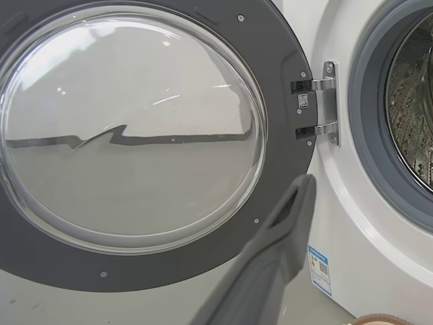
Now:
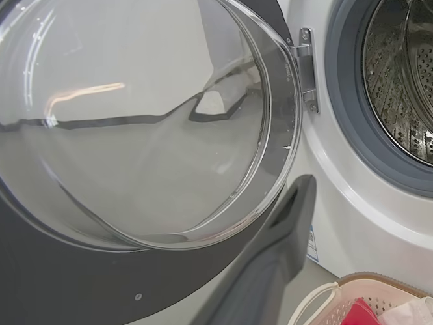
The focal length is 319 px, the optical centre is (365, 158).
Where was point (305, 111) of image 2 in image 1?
[325, 143]
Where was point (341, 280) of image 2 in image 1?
[355, 321]
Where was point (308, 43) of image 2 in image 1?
[332, 76]
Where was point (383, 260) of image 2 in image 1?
[401, 301]
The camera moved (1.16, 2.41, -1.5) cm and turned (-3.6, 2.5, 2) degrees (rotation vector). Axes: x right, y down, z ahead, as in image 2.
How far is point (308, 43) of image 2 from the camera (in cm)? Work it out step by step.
Same point in image 1: (332, 76)
Lens distortion: small
With the camera's turn undone = (332, 76) rotated by (3.6, -2.5, -2) degrees = (314, 55)
Shift in y = 55 − 43 = 12 px
Pixels from centre = 55 − 158 = -103 px
Depth = (focal length × move down − pixels from centre × move ahead) ÷ shift = (319 × 2.41 − (-103) × (-1.5)) ÷ 12 = (768.79 − 154.5) ÷ 12 = 614.29 ÷ 12 = 51.2 cm
